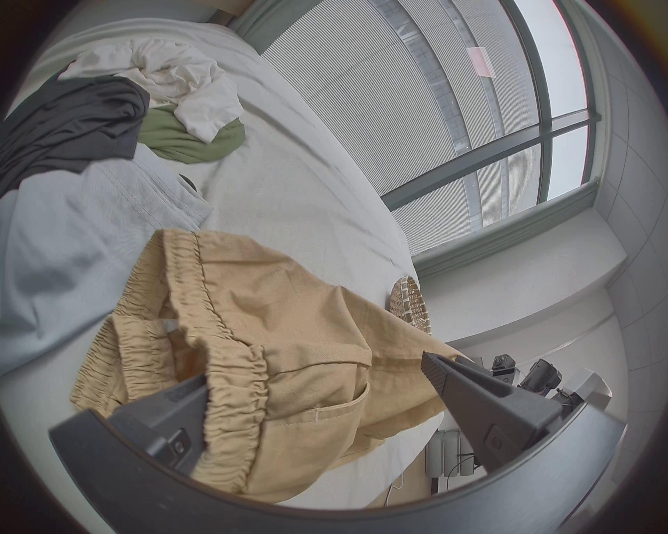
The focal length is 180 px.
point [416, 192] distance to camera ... 124.4 centimeters.
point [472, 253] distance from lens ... 159.5 centimeters.
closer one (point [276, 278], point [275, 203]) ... Point [276, 278].
